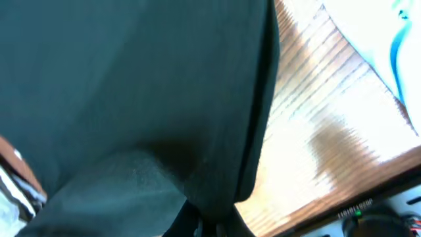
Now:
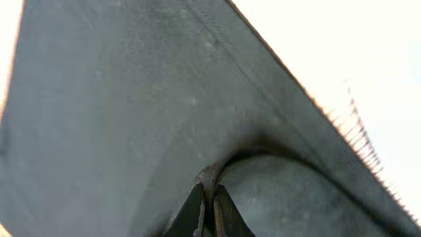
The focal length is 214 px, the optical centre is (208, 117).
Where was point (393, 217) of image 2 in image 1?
out of view
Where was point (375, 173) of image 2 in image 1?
out of view
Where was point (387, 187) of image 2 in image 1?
out of view
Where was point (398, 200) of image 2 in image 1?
out of view
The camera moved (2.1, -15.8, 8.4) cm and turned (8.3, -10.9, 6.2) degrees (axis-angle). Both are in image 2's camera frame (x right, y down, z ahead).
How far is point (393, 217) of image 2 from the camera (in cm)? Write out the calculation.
Same point in image 1: out of view, so can't triangulate
Depth ≈ 10.9 cm
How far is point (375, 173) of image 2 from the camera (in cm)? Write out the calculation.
Same point in image 1: out of view, so can't triangulate
Depth ≈ 10.6 cm
